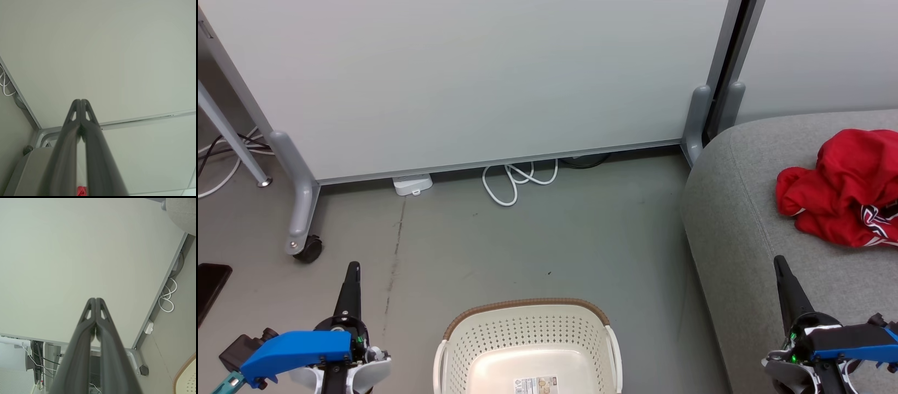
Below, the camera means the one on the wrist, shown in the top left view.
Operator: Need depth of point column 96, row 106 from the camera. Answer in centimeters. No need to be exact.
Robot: roughly 86 cm
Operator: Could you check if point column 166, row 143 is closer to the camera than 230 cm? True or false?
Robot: true
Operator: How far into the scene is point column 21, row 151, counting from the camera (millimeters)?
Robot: roughly 798 mm
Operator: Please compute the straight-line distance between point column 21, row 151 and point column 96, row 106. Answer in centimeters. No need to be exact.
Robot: roughly 56 cm
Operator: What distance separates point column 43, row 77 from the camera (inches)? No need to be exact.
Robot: roughly 28 in
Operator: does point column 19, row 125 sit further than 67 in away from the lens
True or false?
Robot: false
